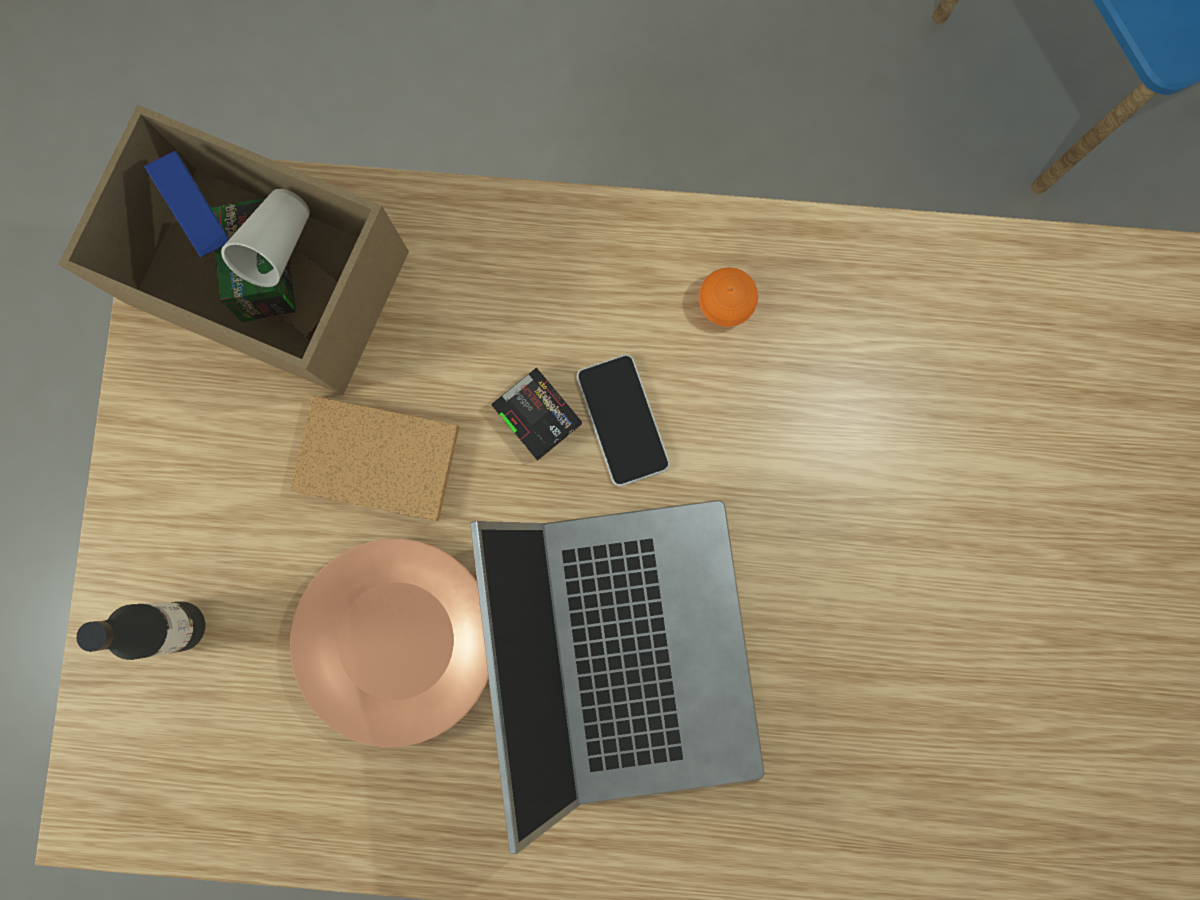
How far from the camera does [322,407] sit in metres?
1.321

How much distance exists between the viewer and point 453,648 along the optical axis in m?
1.303

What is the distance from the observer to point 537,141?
2.051m

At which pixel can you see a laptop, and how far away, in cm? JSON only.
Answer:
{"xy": [613, 660], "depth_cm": 129.2}

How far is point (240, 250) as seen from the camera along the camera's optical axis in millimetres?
1235

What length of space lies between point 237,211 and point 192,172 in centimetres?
15.6

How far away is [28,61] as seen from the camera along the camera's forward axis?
6.798 feet

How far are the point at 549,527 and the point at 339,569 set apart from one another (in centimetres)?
25.7

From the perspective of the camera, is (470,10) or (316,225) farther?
(470,10)

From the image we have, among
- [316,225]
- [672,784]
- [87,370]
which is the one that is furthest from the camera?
[87,370]

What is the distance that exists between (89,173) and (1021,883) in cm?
194.8

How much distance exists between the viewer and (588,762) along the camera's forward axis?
4.196 ft

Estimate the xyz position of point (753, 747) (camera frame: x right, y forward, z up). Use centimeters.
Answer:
(18.2, 128.0, -35.2)

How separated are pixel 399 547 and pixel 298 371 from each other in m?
0.239

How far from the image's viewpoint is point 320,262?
1360 mm

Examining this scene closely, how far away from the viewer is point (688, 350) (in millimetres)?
1349

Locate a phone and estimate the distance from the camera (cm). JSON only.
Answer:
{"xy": [623, 420], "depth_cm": 133.1}

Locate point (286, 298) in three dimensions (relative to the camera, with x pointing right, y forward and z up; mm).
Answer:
(-369, 1275, 178)

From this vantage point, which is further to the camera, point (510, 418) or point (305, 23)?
point (305, 23)
